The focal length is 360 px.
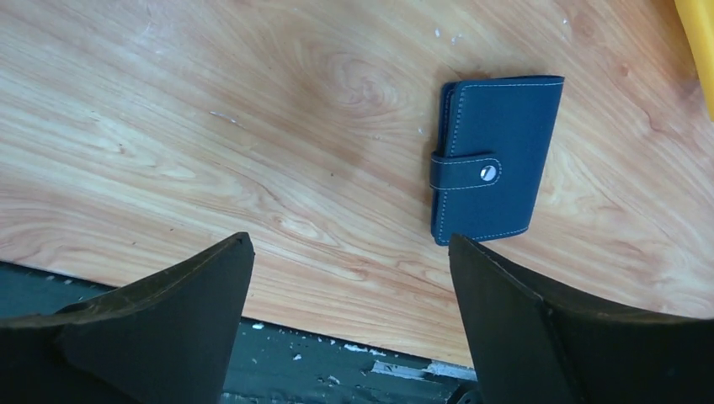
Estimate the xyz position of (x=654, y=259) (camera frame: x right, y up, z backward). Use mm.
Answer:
(284, -56, -337)

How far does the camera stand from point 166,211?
0.20m

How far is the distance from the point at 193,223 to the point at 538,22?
0.752 feet

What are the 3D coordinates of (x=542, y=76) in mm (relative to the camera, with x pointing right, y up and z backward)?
(111, 73, -211)

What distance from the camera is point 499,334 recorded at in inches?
3.92

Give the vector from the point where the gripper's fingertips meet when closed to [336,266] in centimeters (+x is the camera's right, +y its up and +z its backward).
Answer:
(-0.5, -2.6, -9.3)

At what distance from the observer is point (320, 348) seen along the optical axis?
0.880ft

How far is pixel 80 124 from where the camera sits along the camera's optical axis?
16.8 cm

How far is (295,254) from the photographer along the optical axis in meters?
0.23

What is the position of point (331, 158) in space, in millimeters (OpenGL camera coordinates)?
(-13, 24, -210)

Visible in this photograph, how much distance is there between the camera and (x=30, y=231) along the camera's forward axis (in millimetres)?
182

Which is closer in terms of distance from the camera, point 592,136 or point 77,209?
point 77,209

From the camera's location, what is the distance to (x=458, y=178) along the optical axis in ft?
0.71

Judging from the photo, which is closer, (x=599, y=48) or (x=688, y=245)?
(x=599, y=48)

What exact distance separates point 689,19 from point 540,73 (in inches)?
3.02

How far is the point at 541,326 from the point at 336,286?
0.601 feet

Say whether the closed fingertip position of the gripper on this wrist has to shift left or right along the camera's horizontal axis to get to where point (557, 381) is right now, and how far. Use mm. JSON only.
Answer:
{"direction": "right", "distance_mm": 47}

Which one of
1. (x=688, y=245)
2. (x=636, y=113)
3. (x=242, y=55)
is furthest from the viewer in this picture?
(x=688, y=245)

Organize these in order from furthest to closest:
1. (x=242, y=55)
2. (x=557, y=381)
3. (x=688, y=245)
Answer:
(x=688, y=245) → (x=242, y=55) → (x=557, y=381)

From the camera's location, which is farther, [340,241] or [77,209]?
[340,241]

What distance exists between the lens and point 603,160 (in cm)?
26.7

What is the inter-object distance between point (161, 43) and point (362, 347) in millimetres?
241

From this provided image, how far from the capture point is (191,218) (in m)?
0.20

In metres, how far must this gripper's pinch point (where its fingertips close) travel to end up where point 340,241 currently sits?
0.09

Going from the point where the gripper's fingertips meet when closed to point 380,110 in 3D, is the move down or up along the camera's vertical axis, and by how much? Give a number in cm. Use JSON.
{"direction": "up", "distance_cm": 6.9}

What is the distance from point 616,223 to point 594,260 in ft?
0.12

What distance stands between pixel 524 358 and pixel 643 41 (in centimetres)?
25.1
